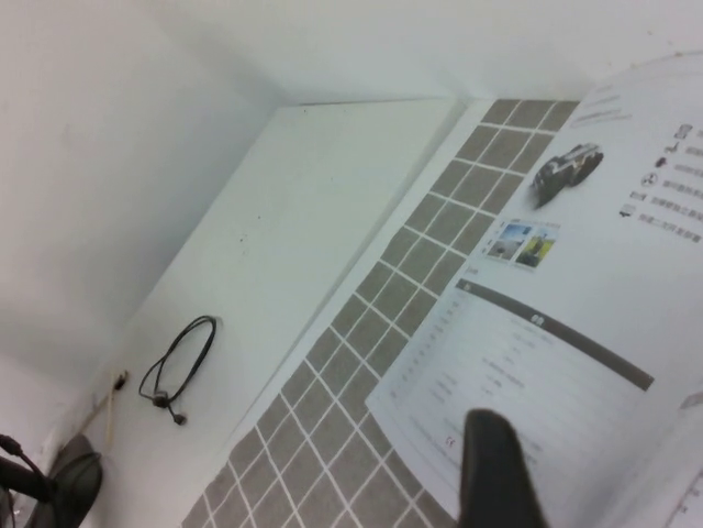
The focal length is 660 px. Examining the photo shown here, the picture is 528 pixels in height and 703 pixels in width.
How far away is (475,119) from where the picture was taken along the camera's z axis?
623mm

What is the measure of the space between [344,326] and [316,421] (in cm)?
9.2

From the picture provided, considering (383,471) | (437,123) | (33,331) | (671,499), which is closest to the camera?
(671,499)

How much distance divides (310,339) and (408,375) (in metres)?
0.170

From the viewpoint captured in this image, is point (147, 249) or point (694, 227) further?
point (147, 249)

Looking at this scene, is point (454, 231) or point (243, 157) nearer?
point (454, 231)

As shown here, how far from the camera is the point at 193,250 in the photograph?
104.3 cm

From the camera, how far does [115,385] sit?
94.7 cm

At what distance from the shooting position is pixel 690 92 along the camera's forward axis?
0.378 m

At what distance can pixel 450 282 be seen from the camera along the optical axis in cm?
51.0

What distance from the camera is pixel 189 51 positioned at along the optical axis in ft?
3.408

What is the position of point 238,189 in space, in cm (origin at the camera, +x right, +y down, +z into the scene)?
(-17.3, -14.0, 104.6)

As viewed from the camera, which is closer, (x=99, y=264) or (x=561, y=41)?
(x=561, y=41)

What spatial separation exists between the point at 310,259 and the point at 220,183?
1.592ft

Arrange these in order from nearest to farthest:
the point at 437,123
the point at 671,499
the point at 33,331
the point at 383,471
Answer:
the point at 671,499
the point at 383,471
the point at 437,123
the point at 33,331

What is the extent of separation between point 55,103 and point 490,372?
2.726ft

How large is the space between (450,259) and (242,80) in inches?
25.84

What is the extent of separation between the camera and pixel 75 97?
982 mm

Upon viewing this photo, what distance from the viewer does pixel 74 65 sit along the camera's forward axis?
96.5cm

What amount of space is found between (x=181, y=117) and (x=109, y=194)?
0.551 ft

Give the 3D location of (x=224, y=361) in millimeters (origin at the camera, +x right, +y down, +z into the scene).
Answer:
(-137, 91, 734)

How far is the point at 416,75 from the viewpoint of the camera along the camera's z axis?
664 mm

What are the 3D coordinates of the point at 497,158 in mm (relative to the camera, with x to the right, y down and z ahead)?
(124, -100, 558)
